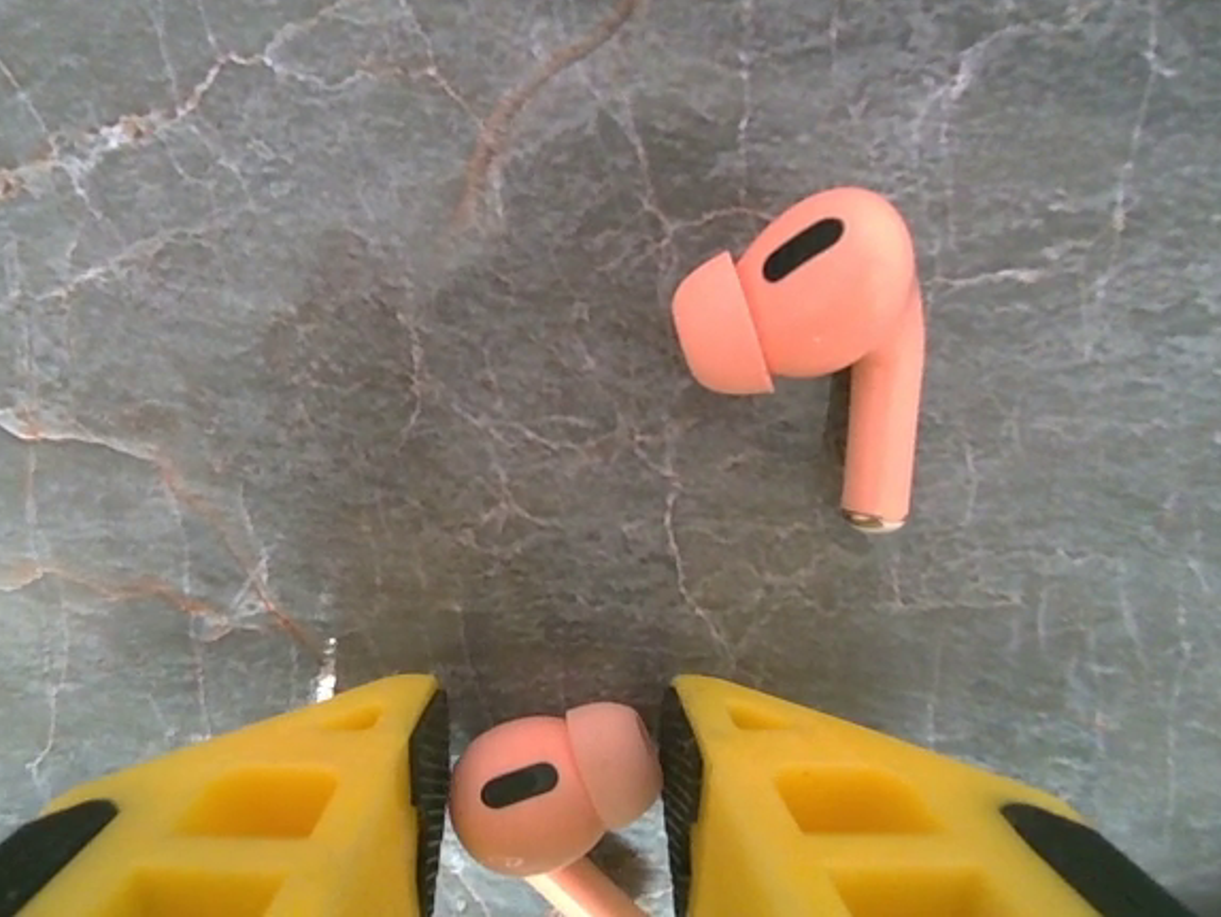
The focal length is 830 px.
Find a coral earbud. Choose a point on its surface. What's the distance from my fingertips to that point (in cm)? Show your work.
Where the fingertips would meet: pixel (556, 712), depth ≈ 9.3 cm
Coral earbud: pixel (541, 784), depth ≈ 8.5 cm
Ahead = object depth - fingertip depth = 8.5 - 9.3 = -0.8 cm
Right of the fingertips ≈ -0.2 cm
Down from the fingertips ≈ 0.4 cm
Straight-line distance = sqrt(ahead^2 + right^2 + down^2) = sqrt((-0.8)^2 + (-0.2)^2 + 0.4^2) = 0.9 cm
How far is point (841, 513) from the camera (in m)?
0.082
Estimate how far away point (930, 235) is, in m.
0.080
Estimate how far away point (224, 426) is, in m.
0.091
